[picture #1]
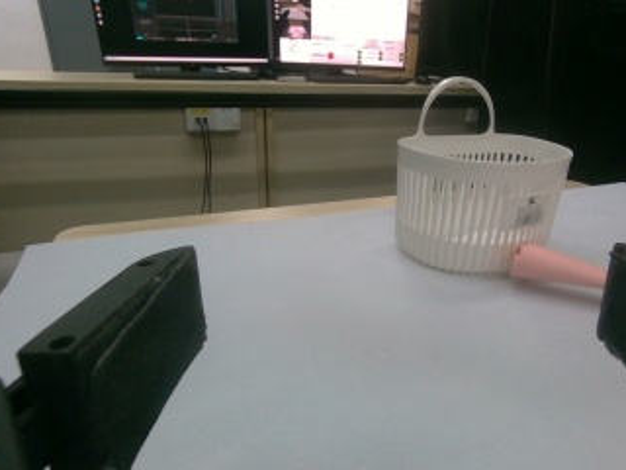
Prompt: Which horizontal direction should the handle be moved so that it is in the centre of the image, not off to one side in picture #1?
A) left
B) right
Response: A

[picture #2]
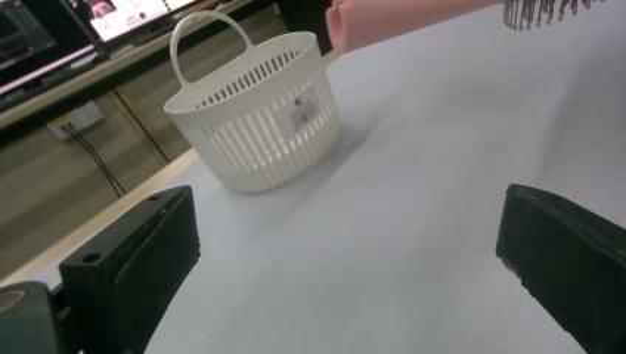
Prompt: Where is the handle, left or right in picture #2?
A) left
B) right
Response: A

